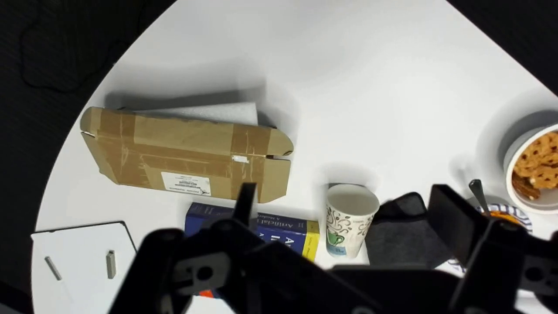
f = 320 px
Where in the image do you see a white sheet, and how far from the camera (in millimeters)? (217, 114), 460 millimetres
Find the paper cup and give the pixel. (348, 226)
